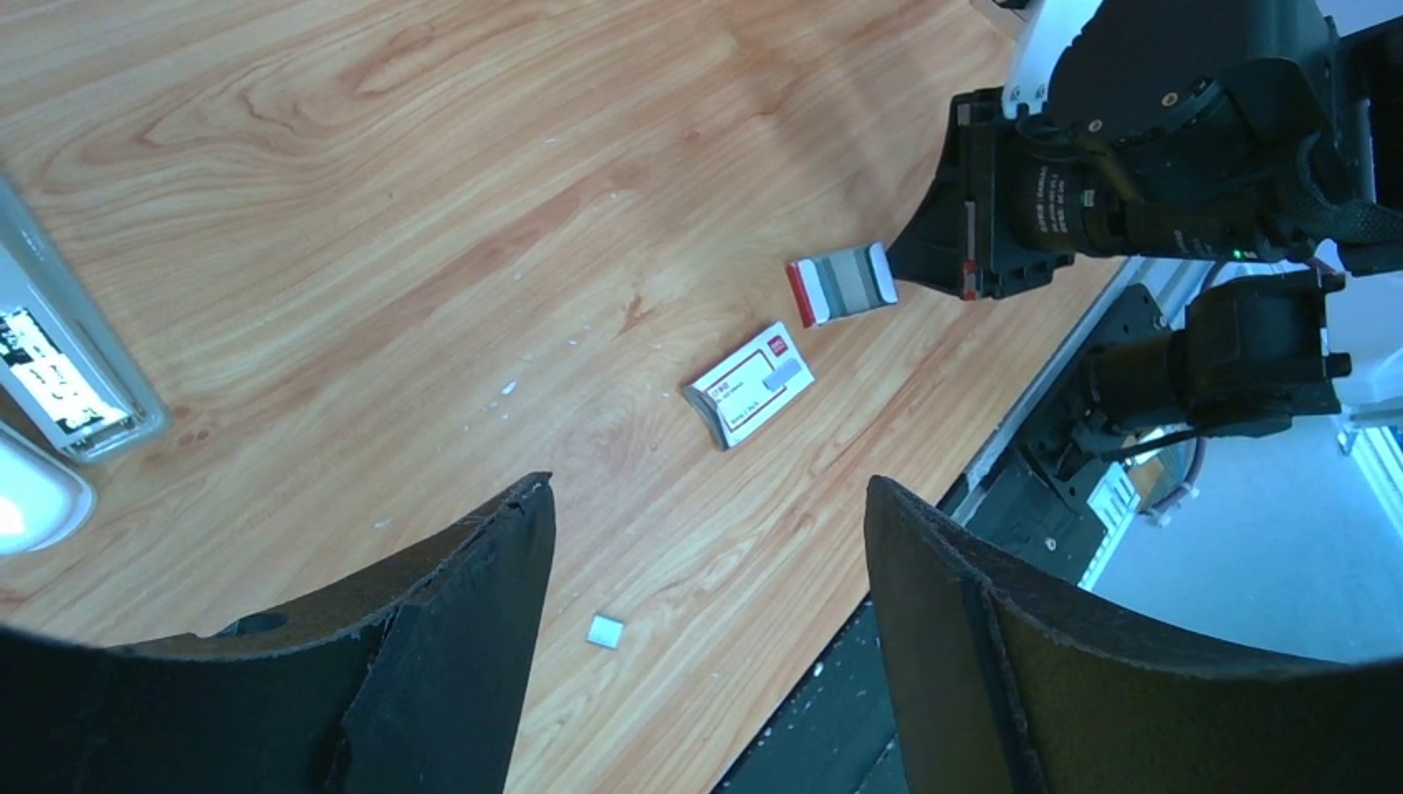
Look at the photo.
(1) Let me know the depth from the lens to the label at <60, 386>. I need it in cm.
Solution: Estimated at 22.8cm.
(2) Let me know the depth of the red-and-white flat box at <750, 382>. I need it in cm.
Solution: Estimated at 37.7cm.
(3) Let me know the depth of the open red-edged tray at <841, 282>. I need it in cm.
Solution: Estimated at 41.8cm.
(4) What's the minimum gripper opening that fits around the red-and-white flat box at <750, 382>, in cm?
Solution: Probably around 4.0cm.
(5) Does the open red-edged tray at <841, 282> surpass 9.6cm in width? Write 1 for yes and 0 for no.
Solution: 0
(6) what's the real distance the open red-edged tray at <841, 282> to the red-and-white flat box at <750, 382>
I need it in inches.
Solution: Close to 3.6in.
